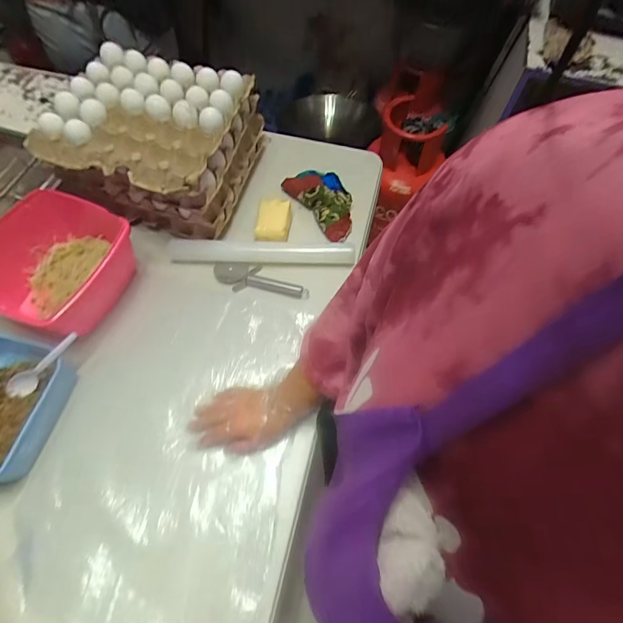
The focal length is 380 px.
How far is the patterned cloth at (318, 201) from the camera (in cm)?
75.2
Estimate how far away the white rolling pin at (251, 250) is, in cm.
69.9
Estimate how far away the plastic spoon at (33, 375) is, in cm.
55.9
